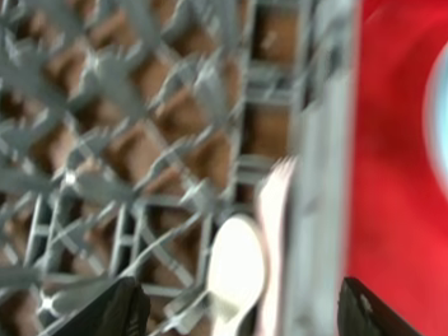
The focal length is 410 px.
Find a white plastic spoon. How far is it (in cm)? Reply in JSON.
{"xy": [237, 271], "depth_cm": 22.0}
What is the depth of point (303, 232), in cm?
19.3
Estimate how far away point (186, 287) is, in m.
0.239
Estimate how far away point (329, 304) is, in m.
0.152
